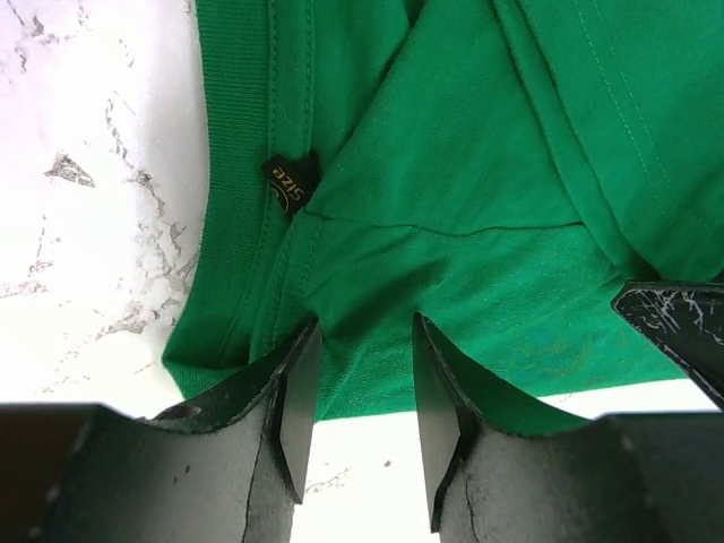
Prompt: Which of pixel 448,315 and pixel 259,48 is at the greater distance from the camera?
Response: pixel 448,315

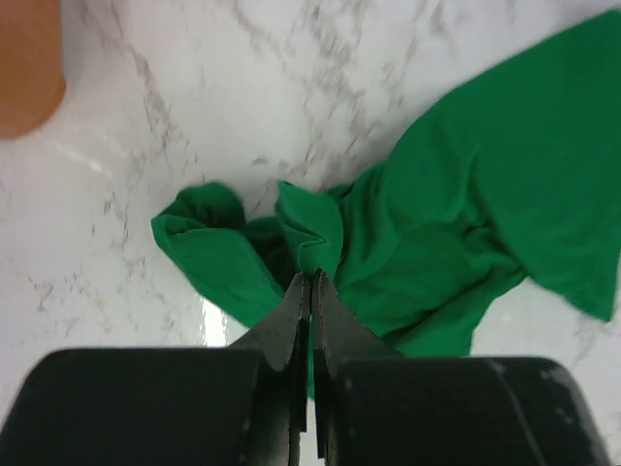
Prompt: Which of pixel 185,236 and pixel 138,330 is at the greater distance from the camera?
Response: pixel 138,330

